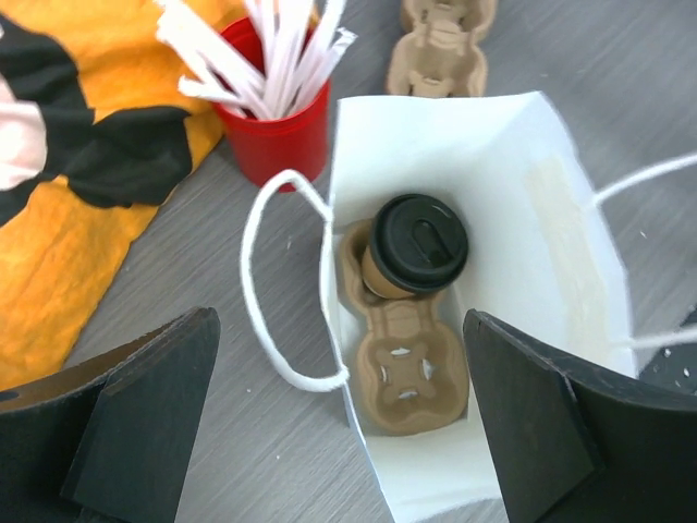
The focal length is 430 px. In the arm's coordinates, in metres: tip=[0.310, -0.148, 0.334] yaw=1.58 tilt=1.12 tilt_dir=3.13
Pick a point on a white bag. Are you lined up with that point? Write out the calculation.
White bag: pixel (494, 157)
Where the gripper would land if lowered vertically: (333, 351)
Gap right in the picture ≈ 0.106 m
Gap up in the picture ≈ 0.119 m
Picture right, in the arm's axes = (cos(yaw), sin(yaw)) = (cos(1.58), sin(1.58)) = (-0.009, 1.000)
Picture up, in the arm's axes = (-sin(yaw), cos(yaw)) = (-1.000, -0.009)
Move = gap right * picture right + gap up * picture up = 0.106 * (-0.009, 1.000) + 0.119 * (-1.000, -0.009) = (-0.120, 0.105) m
New position = tip + move = (0.310, -0.148) + (-0.120, 0.105) = (0.190, -0.043) m
Distance to move = sqrt((-0.120)^2 + 0.105^2) = 0.159 m
Lined up (within 0.02 m)? 0.159 >= 0.02, so no
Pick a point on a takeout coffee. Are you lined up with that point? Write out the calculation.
Takeout coffee: pixel (415, 255)
Where the gripper would land if lowered vertically: (333, 351)
Gap right in the picture ≈ 0.065 m
Gap up in the picture ≈ 0.071 m
Picture right, in the arm's axes = (cos(yaw), sin(yaw)) = (cos(1.58), sin(1.58)) = (-0.009, 1.000)
Picture up, in the arm's axes = (-sin(yaw), cos(yaw)) = (-1.000, -0.009)
Move = gap right * picture right + gap up * picture up = 0.065 * (-0.009, 1.000) + 0.071 * (-1.000, -0.009) = (-0.072, 0.064) m
New position = tip + move = (0.310, -0.148) + (-0.072, 0.064) = (0.238, -0.084) m
Distance to move = sqrt((-0.072)^2 + 0.064^2) = 0.096 m
Lined up (within 0.02 m)? 0.096 >= 0.02, so no
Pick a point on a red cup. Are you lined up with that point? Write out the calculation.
Red cup: pixel (267, 146)
Where the gripper would land if lowered vertically: (333, 351)
Gap right in the picture ≈ -0.061 m
Gap up in the picture ≈ 0.178 m
Picture right, in the arm's axes = (cos(yaw), sin(yaw)) = (cos(1.58), sin(1.58)) = (-0.009, 1.000)
Picture up, in the arm's axes = (-sin(yaw), cos(yaw)) = (-1.000, -0.009)
Move = gap right * picture right + gap up * picture up = -0.061 * (-0.009, 1.000) + 0.178 * (-1.000, -0.009) = (-0.177, -0.063) m
New position = tip + move = (0.310, -0.148) + (-0.177, -0.063) = (0.133, -0.211) m
Distance to move = sqrt((-0.177)^2 + (-0.063)^2) = 0.188 m
Lined up (within 0.02 m)? 0.188 >= 0.02, so no
